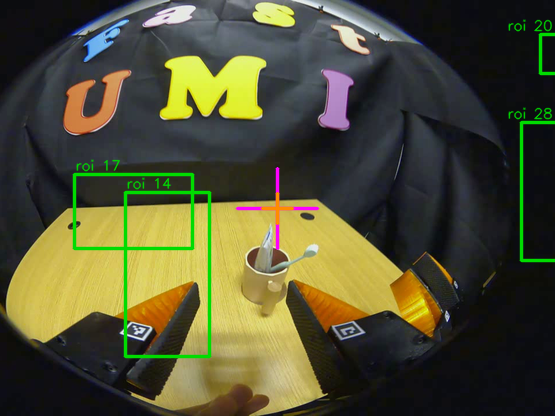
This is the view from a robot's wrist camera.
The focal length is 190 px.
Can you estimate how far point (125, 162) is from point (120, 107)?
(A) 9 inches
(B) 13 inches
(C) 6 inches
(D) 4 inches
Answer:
A
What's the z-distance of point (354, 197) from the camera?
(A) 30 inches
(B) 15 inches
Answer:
A
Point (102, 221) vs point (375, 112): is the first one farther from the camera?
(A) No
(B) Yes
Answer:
A
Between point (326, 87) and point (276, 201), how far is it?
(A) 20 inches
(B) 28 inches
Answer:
A
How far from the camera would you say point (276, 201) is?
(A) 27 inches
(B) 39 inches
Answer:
A
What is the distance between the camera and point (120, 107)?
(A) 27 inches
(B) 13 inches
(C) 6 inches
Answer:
B
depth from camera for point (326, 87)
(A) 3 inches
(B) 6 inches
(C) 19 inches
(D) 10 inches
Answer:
C
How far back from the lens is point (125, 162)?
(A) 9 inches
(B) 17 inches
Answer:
B
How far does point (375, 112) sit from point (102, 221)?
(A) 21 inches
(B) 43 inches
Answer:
B
